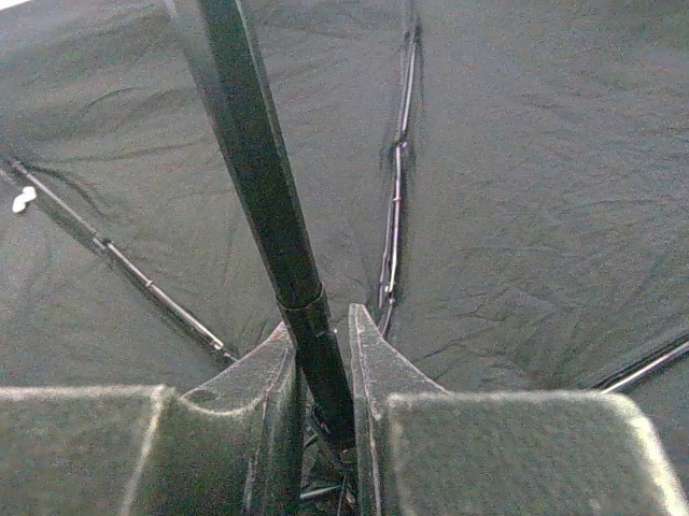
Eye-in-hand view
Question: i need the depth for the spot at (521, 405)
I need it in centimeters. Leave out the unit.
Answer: 3.3

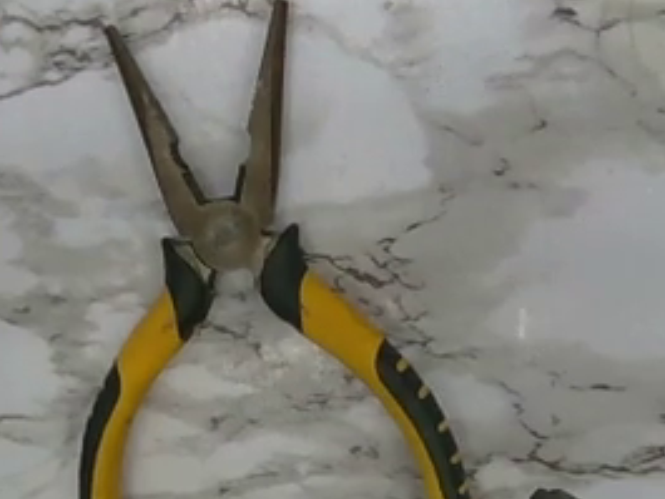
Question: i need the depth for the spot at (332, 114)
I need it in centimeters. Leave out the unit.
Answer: 26.2

